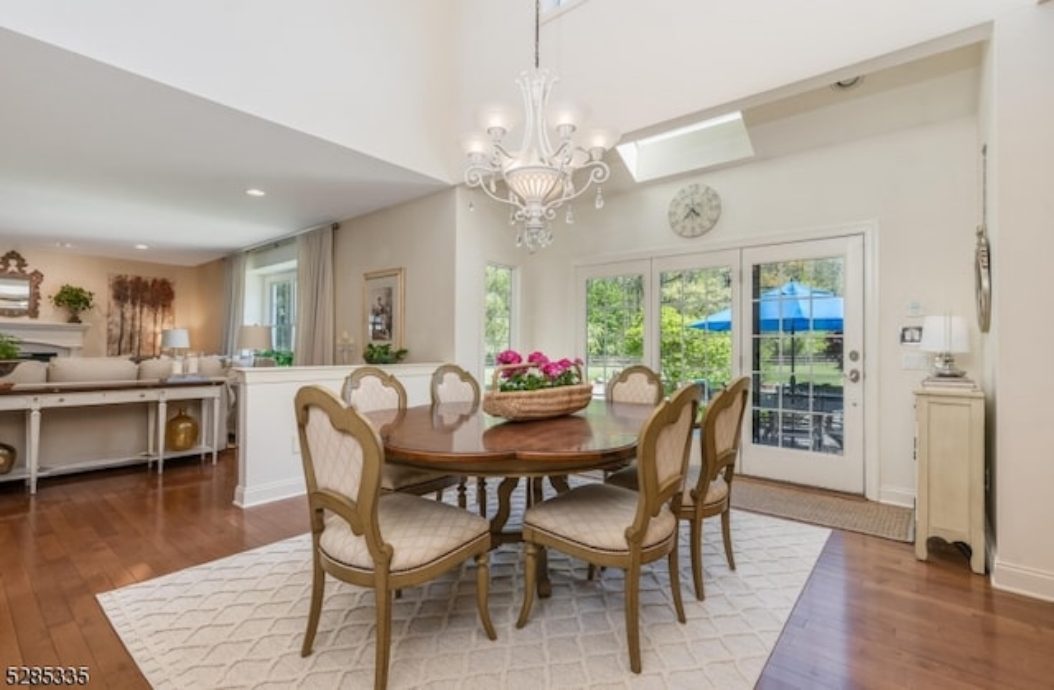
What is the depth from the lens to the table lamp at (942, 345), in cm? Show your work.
Edges: (944, 315), (944, 377)
Actual size parallel to the image plane ≈ 36.7 cm
Apparent size = 377 - 315 = 62 px
Focal length ≈ 490 px
Distance = focal length × actual size / apparent size = 490 × 36.7 / 62 = 290.0 cm
